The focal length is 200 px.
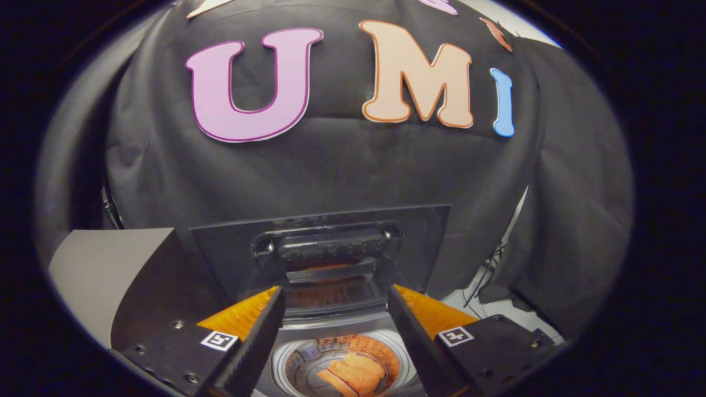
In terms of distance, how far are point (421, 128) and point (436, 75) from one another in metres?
0.162

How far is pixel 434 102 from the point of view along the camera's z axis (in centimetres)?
39.3

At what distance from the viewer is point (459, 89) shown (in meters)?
0.392

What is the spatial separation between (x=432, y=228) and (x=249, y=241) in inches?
9.83

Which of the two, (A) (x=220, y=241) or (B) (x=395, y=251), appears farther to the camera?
(B) (x=395, y=251)

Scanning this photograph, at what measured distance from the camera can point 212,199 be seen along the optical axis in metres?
0.428

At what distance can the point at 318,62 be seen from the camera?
0.311 meters

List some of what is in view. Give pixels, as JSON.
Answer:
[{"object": "steel drum", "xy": [299, 375]}, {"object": "folded orange garment", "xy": [354, 374]}, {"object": "grey panel", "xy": [103, 270]}]

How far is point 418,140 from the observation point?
0.445 m

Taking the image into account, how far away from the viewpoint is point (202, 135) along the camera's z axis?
0.357 m

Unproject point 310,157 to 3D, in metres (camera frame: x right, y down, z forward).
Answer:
(-0.089, -0.100, 0.420)

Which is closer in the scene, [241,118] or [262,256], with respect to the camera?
[262,256]

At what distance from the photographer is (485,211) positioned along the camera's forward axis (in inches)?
24.88

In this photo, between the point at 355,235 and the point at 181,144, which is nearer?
the point at 355,235

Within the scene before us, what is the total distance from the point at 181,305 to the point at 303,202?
14.21 inches

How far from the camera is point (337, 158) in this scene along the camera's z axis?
43.0 centimetres

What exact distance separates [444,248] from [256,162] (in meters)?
0.673

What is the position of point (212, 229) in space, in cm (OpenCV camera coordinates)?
(-16.8, 4.1, 20.2)
